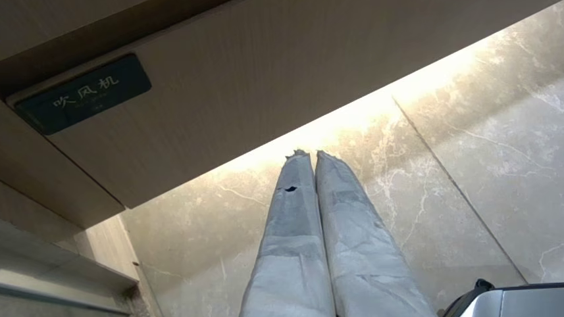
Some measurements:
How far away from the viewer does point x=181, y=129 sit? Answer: 46.7 cm
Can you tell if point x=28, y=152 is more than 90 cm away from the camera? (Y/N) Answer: N
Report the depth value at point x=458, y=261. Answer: 74.9 cm
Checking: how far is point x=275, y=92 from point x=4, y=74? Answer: 27.6 cm
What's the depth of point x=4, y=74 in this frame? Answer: 30.7 cm
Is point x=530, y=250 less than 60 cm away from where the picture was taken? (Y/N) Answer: N
